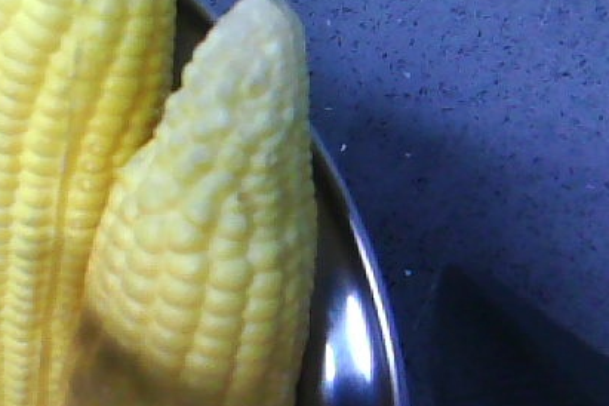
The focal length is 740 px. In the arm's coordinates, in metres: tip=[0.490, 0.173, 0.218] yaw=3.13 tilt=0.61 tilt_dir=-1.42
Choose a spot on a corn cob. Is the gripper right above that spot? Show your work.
Corn cob: pixel (180, 381)
Where the gripper would land: (220, 317)
Gap right in the image ≈ -0.007 m
Gap up in the image ≈ -0.011 m
Image right, in the arm's axes = (cos(yaw), sin(yaw)) = (cos(3.13), sin(3.13)) = (-1.000, 0.012)
Image up, in the arm's axes = (-sin(yaw), cos(yaw)) = (-0.012, -1.000)
Move = gap right · image right + gap up · image up = -0.007 · (-1.000, 0.012) + (-0.011) · (-0.012, -1.000) = (0.007, 0.011) m
Goal = tip + move = (0.490, 0.173) + (0.007, 0.011) = (0.497, 0.184) m
Distance to move = √(0.007² + 0.011²) = 0.013 m
Lined up (within 0.02 m)? 0.013 < 0.02, so yes
